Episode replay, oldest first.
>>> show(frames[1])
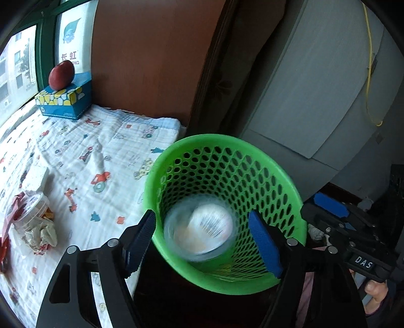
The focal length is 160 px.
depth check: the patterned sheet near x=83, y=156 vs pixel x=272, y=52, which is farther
pixel x=272, y=52
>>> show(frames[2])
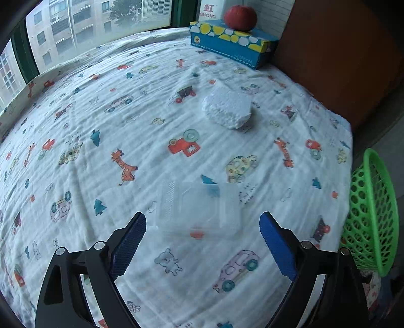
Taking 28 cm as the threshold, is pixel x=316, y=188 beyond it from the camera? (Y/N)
N
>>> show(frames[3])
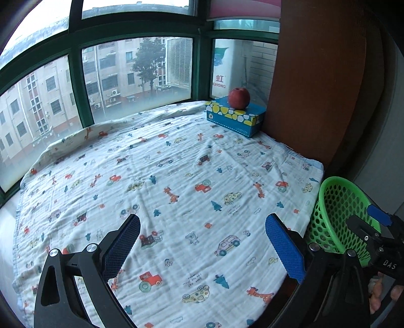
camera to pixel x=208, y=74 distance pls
76.1 cm
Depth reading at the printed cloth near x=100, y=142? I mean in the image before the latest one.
17.8 cm
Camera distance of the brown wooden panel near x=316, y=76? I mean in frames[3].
30.9 cm
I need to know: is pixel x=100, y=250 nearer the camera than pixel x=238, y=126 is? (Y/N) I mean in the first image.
Y
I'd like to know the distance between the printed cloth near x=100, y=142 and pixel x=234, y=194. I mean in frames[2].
18.6 cm
